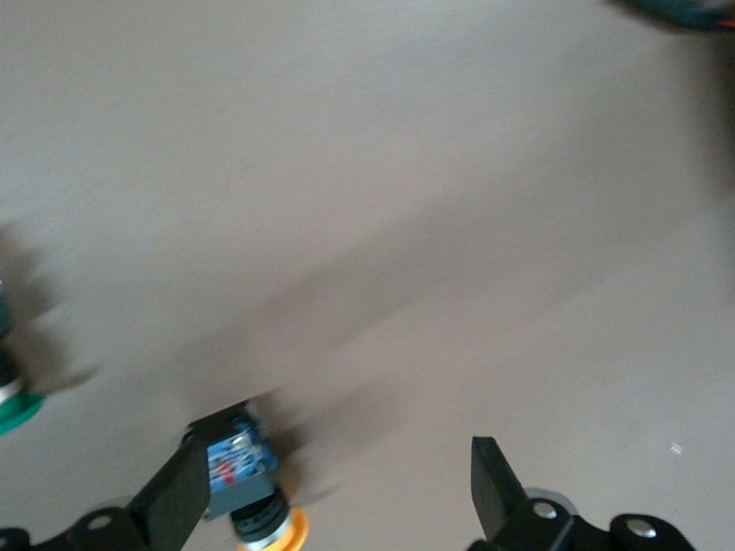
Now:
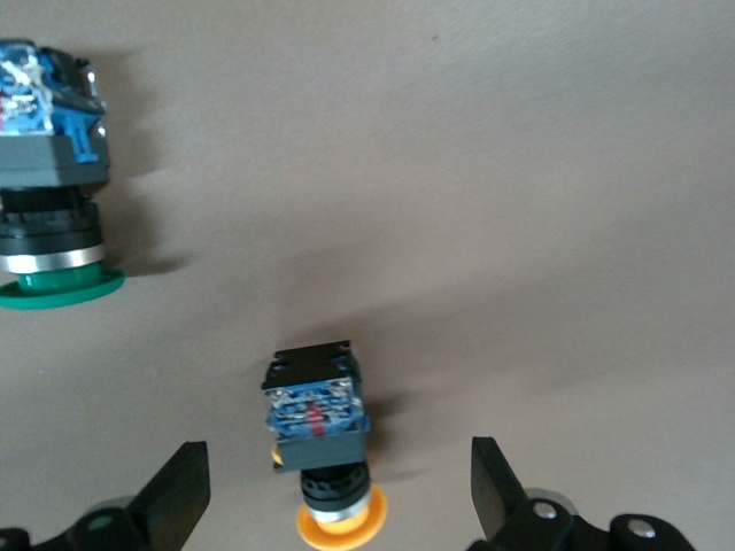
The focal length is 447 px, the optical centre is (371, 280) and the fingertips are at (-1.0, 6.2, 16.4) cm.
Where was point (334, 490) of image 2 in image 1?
[257, 523]
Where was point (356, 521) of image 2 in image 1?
[283, 541]
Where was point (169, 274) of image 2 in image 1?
[82, 385]
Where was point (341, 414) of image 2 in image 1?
[245, 462]
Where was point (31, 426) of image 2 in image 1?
out of view
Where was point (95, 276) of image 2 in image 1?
[18, 404]
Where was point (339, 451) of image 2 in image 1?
[252, 491]
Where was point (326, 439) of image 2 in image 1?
[238, 485]
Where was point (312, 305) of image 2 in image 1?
[208, 381]
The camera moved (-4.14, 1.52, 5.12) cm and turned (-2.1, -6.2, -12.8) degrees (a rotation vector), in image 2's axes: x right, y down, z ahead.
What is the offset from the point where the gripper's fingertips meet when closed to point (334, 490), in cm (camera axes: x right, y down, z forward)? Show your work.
In image 1: (257, 523)
Lens distortion: small
Corrected for the turn = (257, 523) rotated by (2.1, 6.2, 12.8) degrees = (262, 472)
Shift in x = 262 − 334 = -72 px
Pixels from centre = 262 − 371 = -109 px
Depth = (focal length × move right − pixels from centre × move ahead) ÷ shift = (447 × (-4.14) − (-109) × 5.12) ÷ (-72) = (-1850.58 − (-558.08)) ÷ (-72) = -1292.5 ÷ (-72) = 18.0 cm
Right of the camera = (x − centre x) × depth ÷ focal length = (334 − 371) × 18.0 ÷ 447 = -1.5 cm
Down from the camera = (y − centre y) × depth ÷ focal length = (490 − 280) × 18.0 ÷ 447 = 8.5 cm
From the fingertips = (right, down, depth) − fingertips = (-1.5, 8.5, 18.0) − (-1.0, 6.2, 16.4) = (-0.5, 2.3, 1.6) cm
Between the fingers? no
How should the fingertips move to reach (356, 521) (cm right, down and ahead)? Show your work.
In image 1: (283, 541)
Lens distortion: small
Corrected for the turn = (283, 541) rotated by (2.1, 6.2, 12.8) degrees = (282, 495)
Shift in x = 282 − 356 = -74 px
Pixels from centre = 282 − 371 = -89 px
Depth = (focal length × move right − pixels from centre × move ahead) ÷ shift = (447 × (-4.14) − (-89) × 5.12) ÷ (-74) = (-1850.58 − (-455.68)) ÷ (-74) = -1394.9 ÷ (-74) = 18.9 cm
Right of the camera ≈ -0.6 cm
Down from the camera ≈ 10.4 cm
From the fingertips = (right, down, depth) − fingertips = (-0.6, 10.4, 18.9) − (-1.0, 6.2, 16.4) = (0.4, 4.2, 2.5) cm
Between the fingers? no
